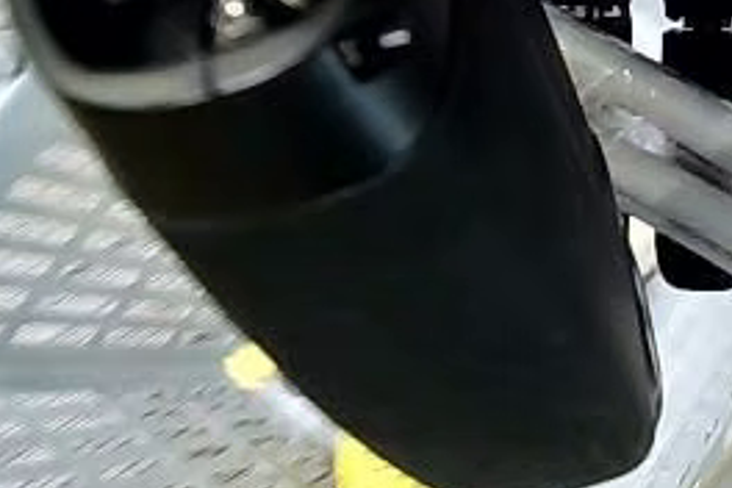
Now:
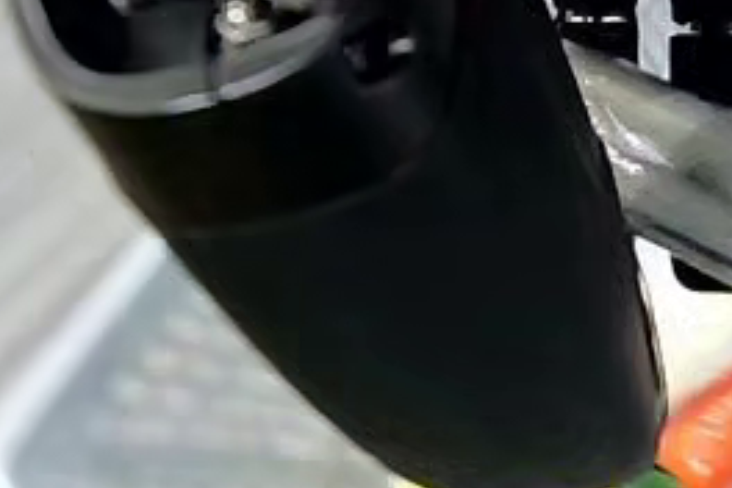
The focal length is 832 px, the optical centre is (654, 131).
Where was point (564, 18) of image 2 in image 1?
moved
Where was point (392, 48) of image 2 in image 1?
on the gripper
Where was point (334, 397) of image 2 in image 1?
on the gripper
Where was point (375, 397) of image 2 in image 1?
on the gripper
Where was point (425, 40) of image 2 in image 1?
on the gripper
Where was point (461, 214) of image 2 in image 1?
on the gripper
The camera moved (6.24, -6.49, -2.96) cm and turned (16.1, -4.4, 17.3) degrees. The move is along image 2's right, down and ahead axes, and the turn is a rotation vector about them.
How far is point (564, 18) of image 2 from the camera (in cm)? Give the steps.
In image 1: it moved, so can't triangulate
Depth ≈ 12.5 cm
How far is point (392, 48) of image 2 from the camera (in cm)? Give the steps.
In image 1: it moves with the camera, so can't triangulate
Depth ≈ 5.4 cm
